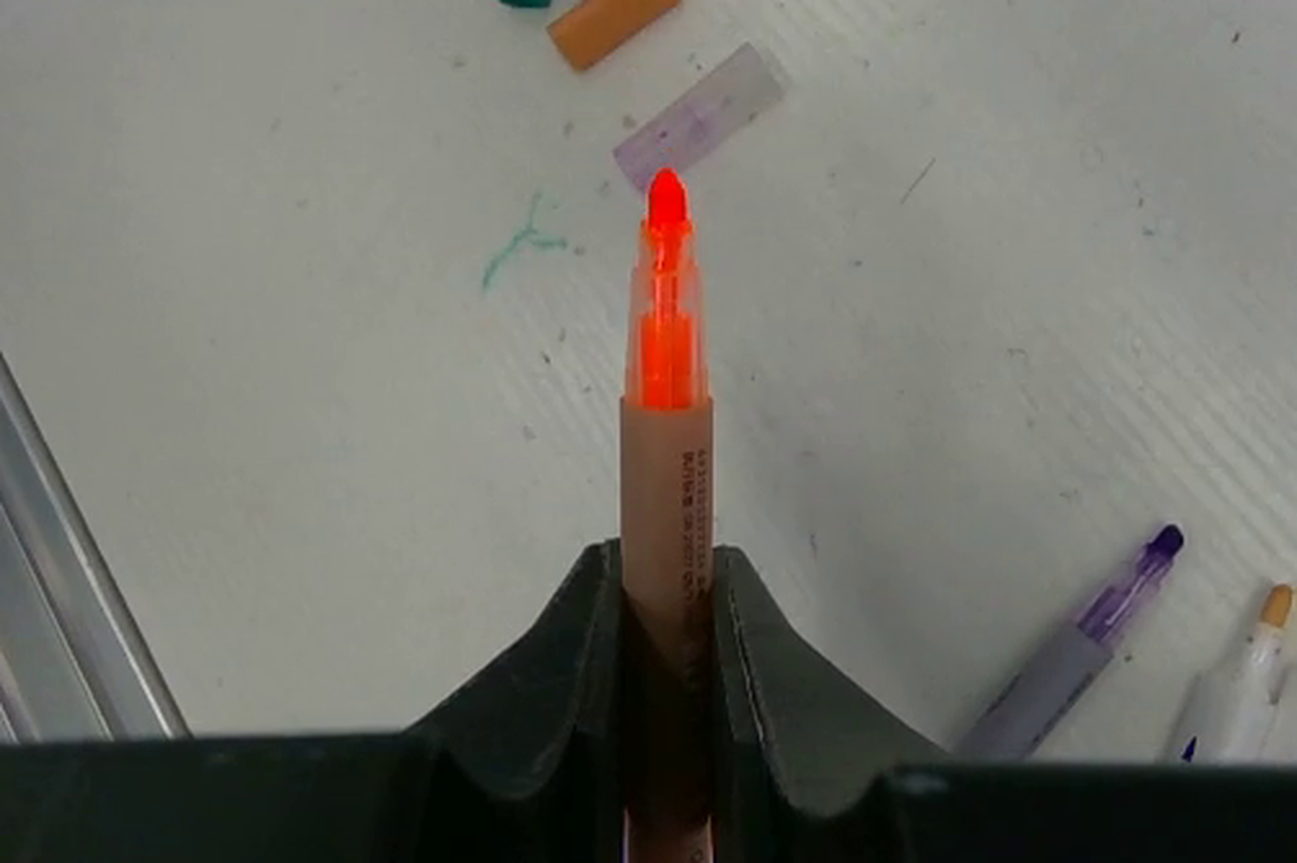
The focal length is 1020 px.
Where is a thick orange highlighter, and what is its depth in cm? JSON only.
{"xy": [665, 404], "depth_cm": 11.5}
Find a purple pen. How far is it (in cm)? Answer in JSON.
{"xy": [1073, 657], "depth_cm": 19.5}
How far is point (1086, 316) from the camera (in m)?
0.20
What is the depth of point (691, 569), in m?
0.12
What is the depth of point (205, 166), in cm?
27.7
